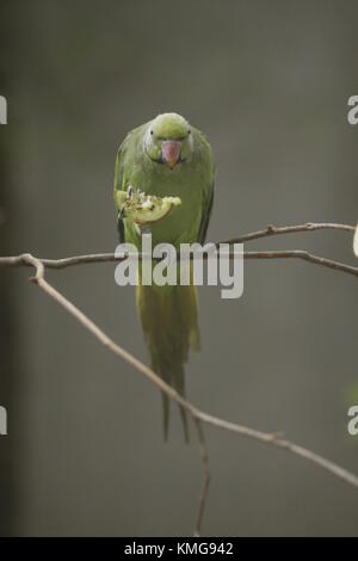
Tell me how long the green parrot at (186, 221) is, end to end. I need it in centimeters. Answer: 37.0
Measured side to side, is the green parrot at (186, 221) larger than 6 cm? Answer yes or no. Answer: Yes.
